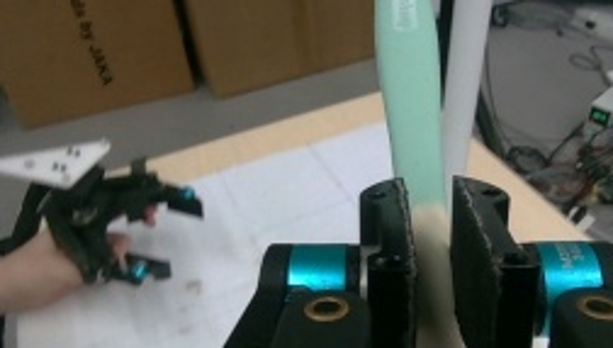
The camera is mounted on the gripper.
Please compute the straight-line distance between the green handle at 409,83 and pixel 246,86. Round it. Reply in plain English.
Looks like 2.0 m.

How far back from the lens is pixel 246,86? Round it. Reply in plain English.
Its depth is about 2.1 m.

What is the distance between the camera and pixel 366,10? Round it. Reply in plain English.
Maybe 2.2 m.

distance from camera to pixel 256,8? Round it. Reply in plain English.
2.0 m from the camera.

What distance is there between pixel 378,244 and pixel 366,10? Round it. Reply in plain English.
Roughly 2.2 m.

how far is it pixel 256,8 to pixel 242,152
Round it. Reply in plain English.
Looks like 1.3 m.

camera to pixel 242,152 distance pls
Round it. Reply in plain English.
It's about 0.8 m away.

